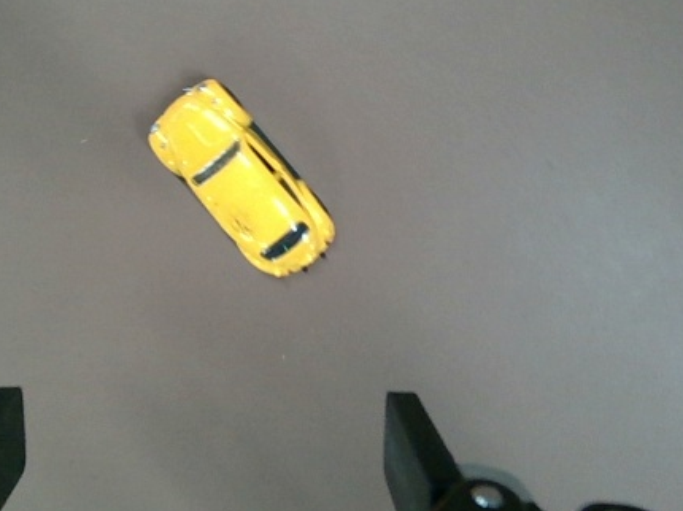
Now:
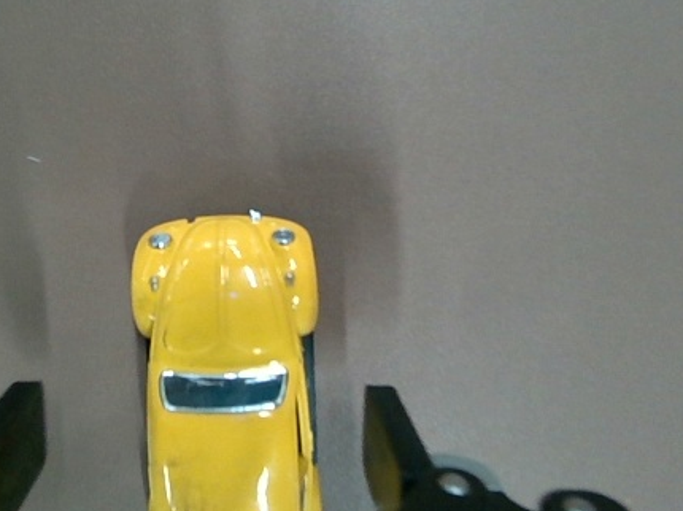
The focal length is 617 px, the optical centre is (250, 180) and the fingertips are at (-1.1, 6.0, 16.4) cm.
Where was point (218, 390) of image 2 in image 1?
[215, 165]
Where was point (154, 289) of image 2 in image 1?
[165, 148]
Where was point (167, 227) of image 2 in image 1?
[155, 123]
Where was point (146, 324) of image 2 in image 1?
[171, 166]
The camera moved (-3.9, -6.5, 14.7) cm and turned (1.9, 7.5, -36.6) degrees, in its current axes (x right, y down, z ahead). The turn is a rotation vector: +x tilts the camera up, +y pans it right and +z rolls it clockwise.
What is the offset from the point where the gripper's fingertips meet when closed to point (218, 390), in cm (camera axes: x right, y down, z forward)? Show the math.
Match in image 1: (215, 165)
Lens distortion: small
Without the rotation = (215, 165) rotated by (-1.9, -7.5, 36.6) degrees = (148, 141)
Shift in y = 141 - 390 = -249 px
Pixels from centre = 141 - 180 = -39 px
Depth = (focal length * move down - pixels from centre * move ahead) / shift = (617 * (-6.5) - (-39) * 14.7) / (-249) = (-4010.5 - (-573.3)) / (-249) = -3437.2 / (-249) = 13.8 cm
Right of the camera = (x - centre x) * depth / focal length = (218 - 250) * 13.8 / 617 = -0.7 cm
Down from the camera = (y - centre y) * depth / focal length = (390 - 180) * 13.8 / 617 = 4.7 cm
From the fingertips = (right, down, depth) - fingertips = (-0.7, 4.7, 13.8) - (-1.1, 6.0, 16.4) = (0.4, -1.3, -2.6) cm
Would the fingertips close on that exact spot? maybe
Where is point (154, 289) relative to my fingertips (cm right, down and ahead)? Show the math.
Match in image 1: (165, 148)
Lens distortion: small
Without the rotation = (165, 148) rotated by (-1.9, -7.5, 36.6) degrees = (117, 96)
Shift in y = 96 - 289 = -193 px
Pixels from centre = 96 - 180 = -84 px
Depth = (focal length * move down - pixels from centre * move ahead) / shift = (617 * (-6.5) - (-84) * 14.7) / (-193) = (-4010.5 - (-1234.8)) / (-193) = -2775.7 / (-193) = 14.4 cm
Right of the camera = (x - centre x) * depth / focal length = (154 - 250) * 14.4 / 617 = -2.2 cm
Down from the camera = (y - centre y) * depth / focal length = (289 - 180) * 14.4 / 617 = 2.5 cm
From the fingertips = (right, down, depth) - fingertips = (-2.2, 2.5, 14.4) - (-1.1, 6.0, 16.4) = (-1.1, -3.5, -2.0) cm
Would the fingertips close on that exact spot? no
